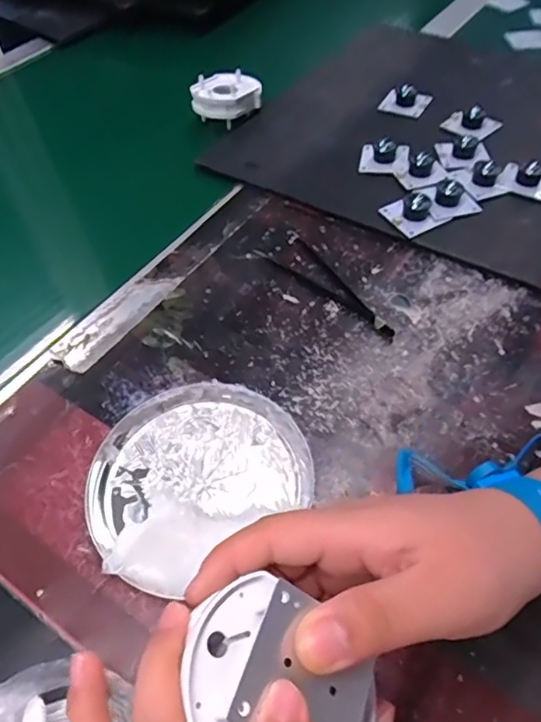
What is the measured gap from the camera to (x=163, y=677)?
0.549ft

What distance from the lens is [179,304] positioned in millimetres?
410

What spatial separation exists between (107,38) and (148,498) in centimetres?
69.4

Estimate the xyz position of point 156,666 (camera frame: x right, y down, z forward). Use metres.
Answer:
(-0.036, 0.096, 0.170)

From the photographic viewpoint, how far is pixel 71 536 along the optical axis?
30.6cm

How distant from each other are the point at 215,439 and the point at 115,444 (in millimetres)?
62

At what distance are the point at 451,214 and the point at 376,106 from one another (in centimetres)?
20.0

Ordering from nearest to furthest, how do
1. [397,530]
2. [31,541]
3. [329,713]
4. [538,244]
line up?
[329,713] < [397,530] < [31,541] < [538,244]

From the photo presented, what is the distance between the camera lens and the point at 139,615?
0.921 ft

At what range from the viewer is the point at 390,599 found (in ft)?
0.567

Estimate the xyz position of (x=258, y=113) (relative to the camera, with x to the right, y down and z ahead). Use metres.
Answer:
(-0.013, -0.264, 0.575)

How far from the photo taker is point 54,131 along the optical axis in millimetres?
813

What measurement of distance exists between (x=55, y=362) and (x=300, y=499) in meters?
0.199

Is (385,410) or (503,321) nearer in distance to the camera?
(385,410)

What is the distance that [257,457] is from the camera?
0.332 meters

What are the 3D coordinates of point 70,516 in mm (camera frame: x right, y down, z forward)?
(-116, 90, 313)

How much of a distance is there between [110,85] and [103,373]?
60.3 centimetres

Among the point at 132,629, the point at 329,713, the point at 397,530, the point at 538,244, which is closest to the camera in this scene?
the point at 329,713

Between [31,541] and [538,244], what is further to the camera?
[538,244]

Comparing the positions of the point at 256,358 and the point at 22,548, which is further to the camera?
the point at 256,358

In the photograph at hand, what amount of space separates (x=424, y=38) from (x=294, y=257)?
0.468 metres

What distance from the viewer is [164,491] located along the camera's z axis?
0.320 m

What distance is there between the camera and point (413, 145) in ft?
1.654
